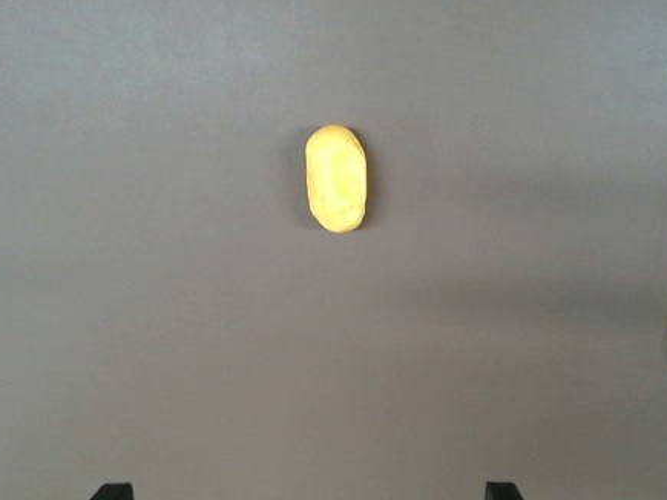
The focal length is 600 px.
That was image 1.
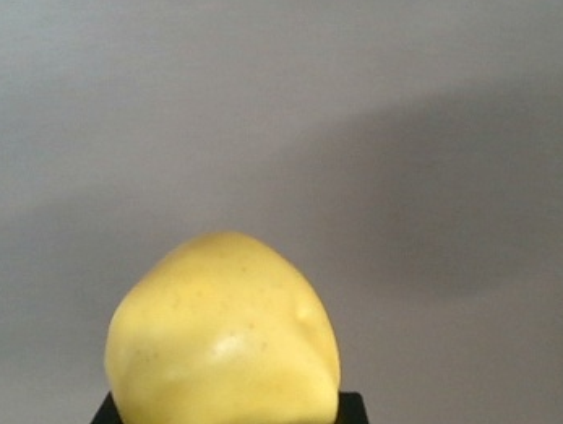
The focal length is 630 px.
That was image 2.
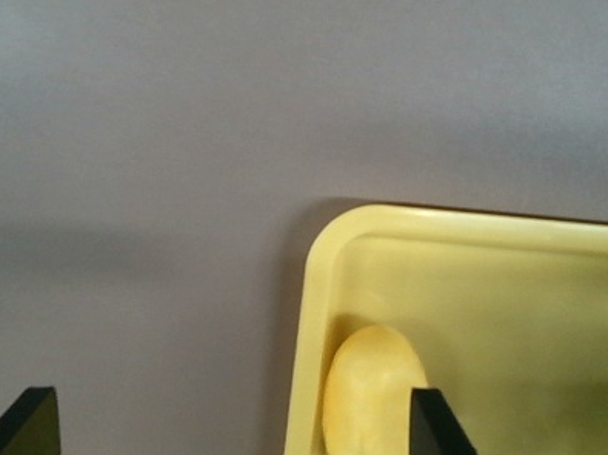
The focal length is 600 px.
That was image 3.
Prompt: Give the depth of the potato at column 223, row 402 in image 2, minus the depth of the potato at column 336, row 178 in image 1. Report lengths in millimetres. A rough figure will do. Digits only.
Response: -381

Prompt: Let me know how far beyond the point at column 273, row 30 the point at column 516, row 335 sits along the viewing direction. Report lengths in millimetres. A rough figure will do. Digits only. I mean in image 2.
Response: 49

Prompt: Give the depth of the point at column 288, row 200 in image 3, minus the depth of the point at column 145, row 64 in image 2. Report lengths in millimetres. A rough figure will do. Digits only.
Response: 77

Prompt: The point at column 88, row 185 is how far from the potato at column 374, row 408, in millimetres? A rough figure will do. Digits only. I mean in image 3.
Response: 197

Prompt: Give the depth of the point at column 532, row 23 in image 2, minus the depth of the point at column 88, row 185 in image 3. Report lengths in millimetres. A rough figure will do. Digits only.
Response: -74

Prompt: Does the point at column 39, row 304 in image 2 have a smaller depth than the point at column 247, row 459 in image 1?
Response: yes

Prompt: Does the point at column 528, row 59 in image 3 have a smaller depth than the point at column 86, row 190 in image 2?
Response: no

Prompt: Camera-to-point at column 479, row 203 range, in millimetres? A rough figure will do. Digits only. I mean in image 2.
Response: 282

